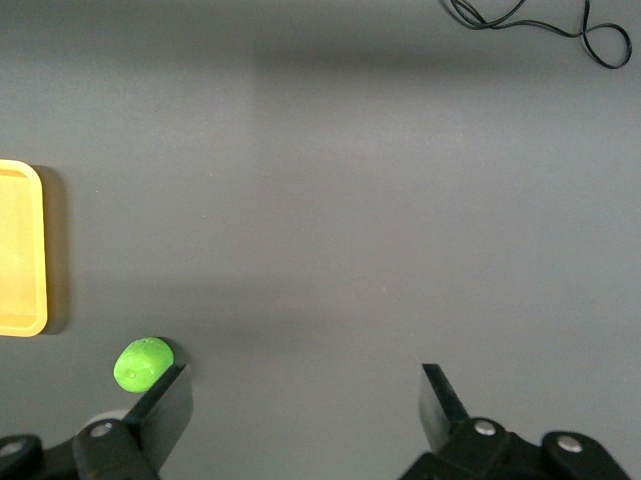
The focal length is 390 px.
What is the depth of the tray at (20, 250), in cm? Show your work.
Physical size ≈ 26.4 cm
Edge pixels: (24, 163), (24, 336)
Size in pixels = 336 - 163 = 173 px
Depth = focal length · physical size / size in pixels = 390 · 26.4 / 173 = 59.5 cm
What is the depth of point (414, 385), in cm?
61.6
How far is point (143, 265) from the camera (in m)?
0.59
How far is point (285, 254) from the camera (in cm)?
58.7
